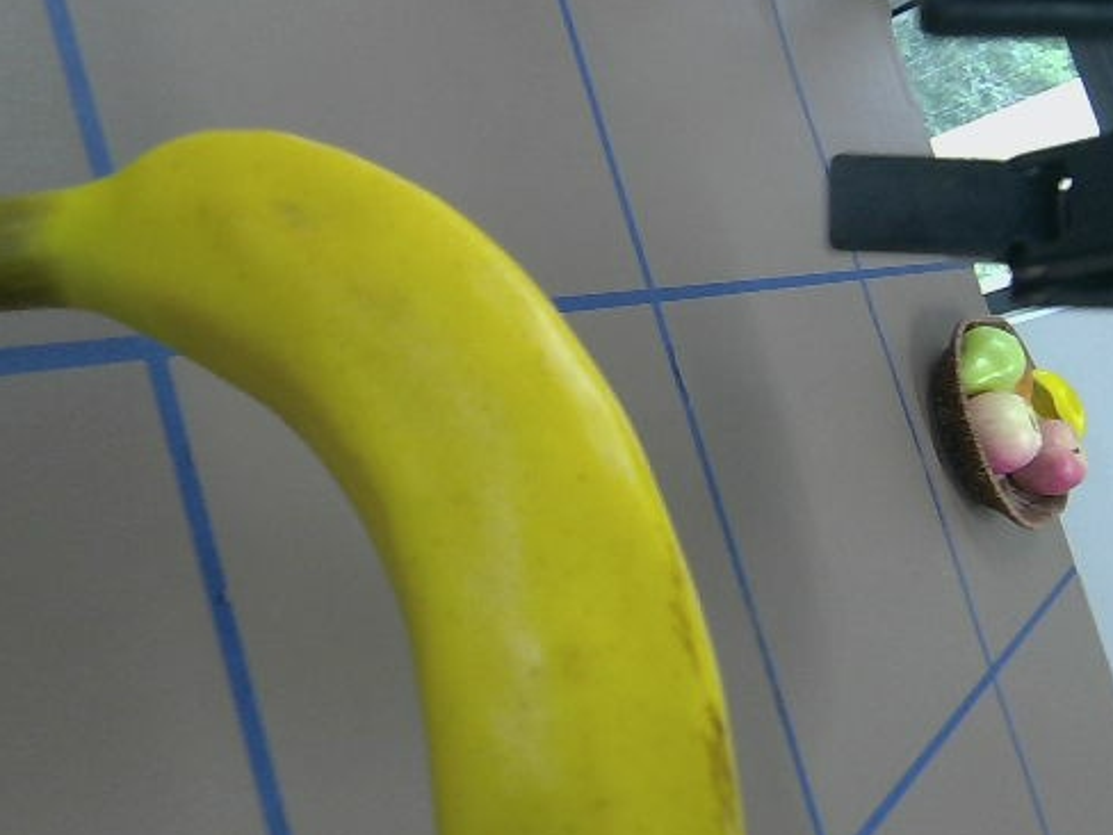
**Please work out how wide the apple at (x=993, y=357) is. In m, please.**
0.069

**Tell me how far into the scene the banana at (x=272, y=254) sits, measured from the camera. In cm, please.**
13.2

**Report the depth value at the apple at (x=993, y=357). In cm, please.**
108.6

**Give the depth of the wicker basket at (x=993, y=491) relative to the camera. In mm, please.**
1058

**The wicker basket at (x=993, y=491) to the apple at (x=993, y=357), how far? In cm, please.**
13.8

